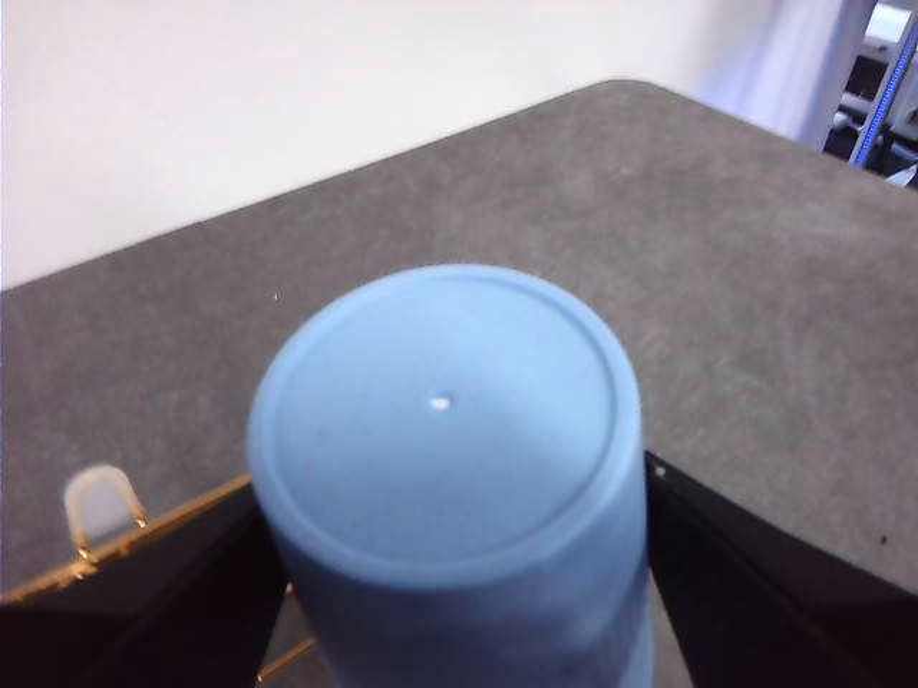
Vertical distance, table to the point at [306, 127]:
5.6 cm
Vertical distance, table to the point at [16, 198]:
7.0 cm
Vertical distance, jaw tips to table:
21.5 cm
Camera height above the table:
32.5 cm
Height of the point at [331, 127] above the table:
4.8 cm
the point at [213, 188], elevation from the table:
2.6 cm
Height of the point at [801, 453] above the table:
0.0 cm
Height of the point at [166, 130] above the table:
8.7 cm
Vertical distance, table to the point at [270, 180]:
1.5 cm
